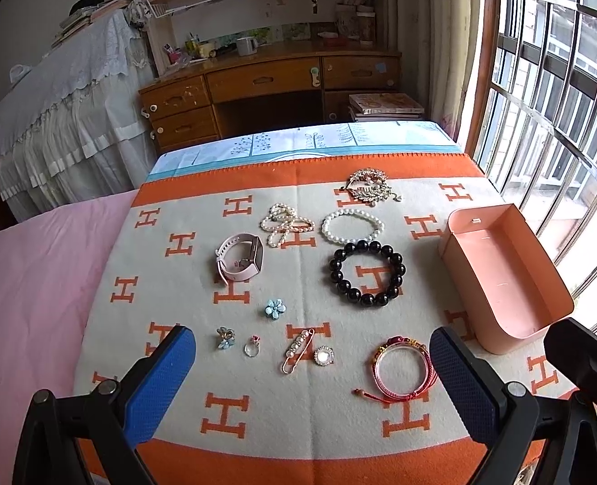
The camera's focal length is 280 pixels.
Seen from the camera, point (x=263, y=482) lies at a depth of 7.0 inches.
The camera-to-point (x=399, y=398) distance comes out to 8.4 inches.
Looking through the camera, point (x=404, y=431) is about 7.7 inches away.
